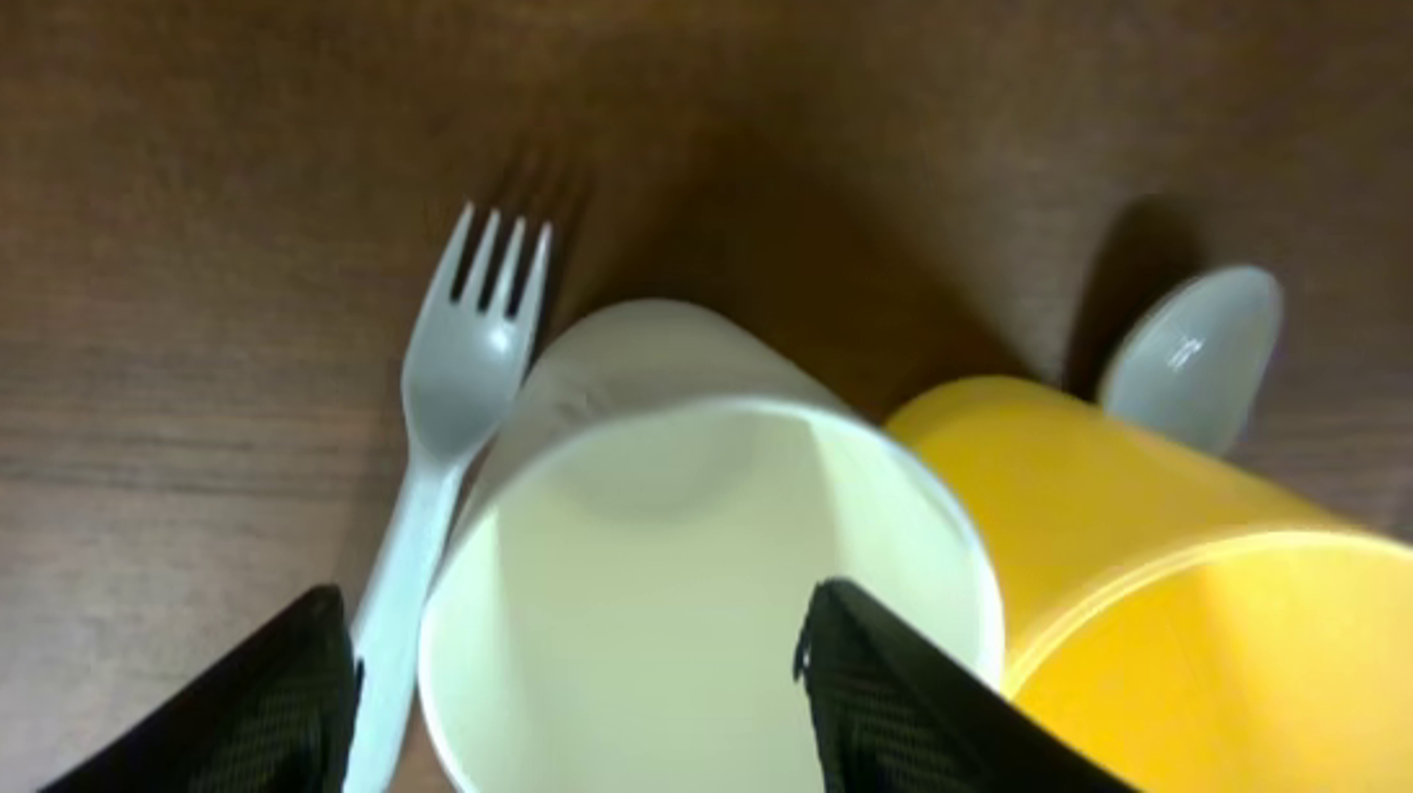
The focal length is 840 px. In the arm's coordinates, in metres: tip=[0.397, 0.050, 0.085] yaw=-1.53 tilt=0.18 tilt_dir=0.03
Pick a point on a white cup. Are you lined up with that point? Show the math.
White cup: at (685, 486)
Where the gripper would land: (584, 365)
Gap right in the image ≈ 0.023 m
Gap up in the image ≈ -0.026 m
Image right, in the arm's axes = (cos(yaw), sin(yaw)) = (cos(-1.53), sin(-1.53)) = (0.041, -0.999)
Image up, in the arm's axes = (-sin(yaw), cos(yaw)) = (0.999, 0.041)
Move = gap right × image right + gap up × image up = 0.023 × (0.041, -0.999) + (-0.026) × (0.999, 0.041) = (-0.025, -0.024) m
New position = tip + move = (0.397, 0.050) + (-0.025, -0.024) = (0.372, 0.026) m
Distance to move = √((-0.025)² + (-0.024)²) = 0.035 m
Lined up (within 0.02 m)? 0.035 ≥ 0.02, so no
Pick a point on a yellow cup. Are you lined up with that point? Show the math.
Yellow cup: at (1210, 608)
Where the gripper would land: (584, 365)
Gap right in the image ≈ 0.112 m
Gap up in the image ≈ -0.028 m
Image right, in the arm's axes = (cos(yaw), sin(yaw)) = (cos(-1.53), sin(-1.53)) = (0.041, -0.999)
Image up, in the arm's axes = (-sin(yaw), cos(yaw)) = (0.999, 0.041)
Move = gap right × image right + gap up × image up = 0.112 × (0.041, -0.999) + (-0.028) × (0.999, 0.041) = (-0.023, -0.113) m
New position = tip + move = (0.397, 0.050) + (-0.023, -0.113) = (0.374, -0.063) m
Distance to move = √((-0.023)² + (-0.113)²) = 0.115 m
Lined up (within 0.02 m)? 0.115 ≥ 0.02, so no
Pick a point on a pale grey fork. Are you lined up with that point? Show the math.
Pale grey fork: at (474, 342)
Where the gripper would land: (584, 365)
Gap right in the image ≈ -0.024 m
Gap up in the image ≈ 0.007 m
Image right, in the arm's axes = (cos(yaw), sin(yaw)) = (cos(-1.53), sin(-1.53)) = (0.041, -0.999)
Image up, in the arm's axes = (-sin(yaw), cos(yaw)) = (0.999, 0.041)
Move = gap right × image right + gap up × image up = -0.024 × (0.041, -0.999) + 0.007 × (0.999, 0.041) = (0.006, 0.024) m
New position = tip + move = (0.397, 0.050) + (0.006, 0.024) = (0.403, 0.074) m
Distance to move = √(0.006² + 0.024²) = 0.025 m
Lined up (within 0.02 m)? 0.025 ≥ 0.02, so no
